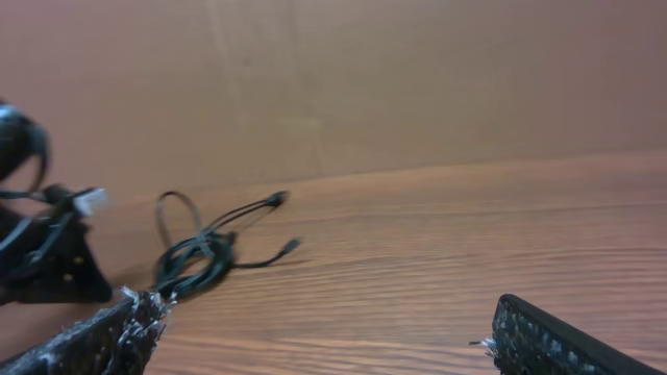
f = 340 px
Please tell me whether the point at (297, 96) or the point at (122, 144) is farther from the camera.
(A) the point at (122, 144)
(B) the point at (297, 96)

(A) the point at (122, 144)

Which object, the point at (281, 327) or the point at (265, 43), has more distance to the camera?
(A) the point at (281, 327)
(B) the point at (265, 43)

(B) the point at (265, 43)

Seen from the camera, which is farther off, the point at (359, 114) or the point at (51, 345)?
(A) the point at (359, 114)
(B) the point at (51, 345)

(A) the point at (359, 114)

